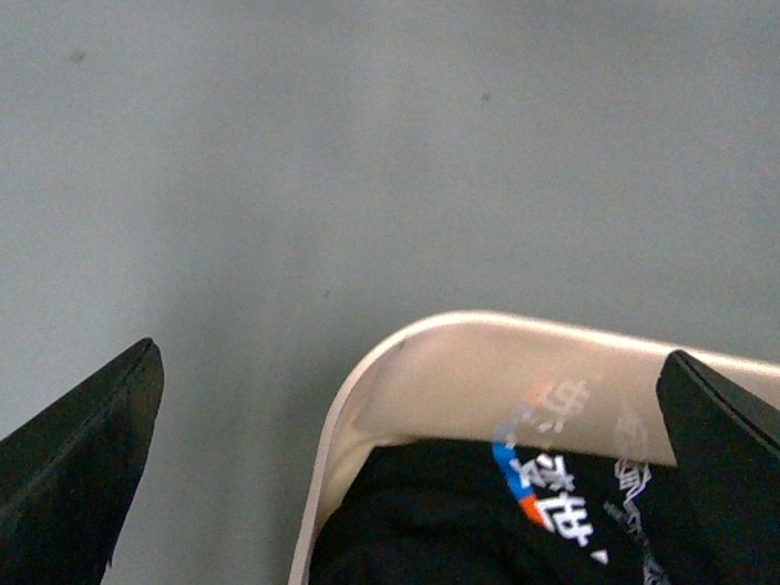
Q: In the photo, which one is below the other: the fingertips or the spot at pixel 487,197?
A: The fingertips appear below the spot at pixel 487,197 in the photo.
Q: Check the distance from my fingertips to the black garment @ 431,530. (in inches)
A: My estimate: 10.5 inches.
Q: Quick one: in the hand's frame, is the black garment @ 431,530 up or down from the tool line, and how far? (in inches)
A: The gripper should go 9.0 inches down.
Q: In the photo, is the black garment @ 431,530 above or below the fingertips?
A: The black garment @ 431,530 appears below the fingertips in the photo.
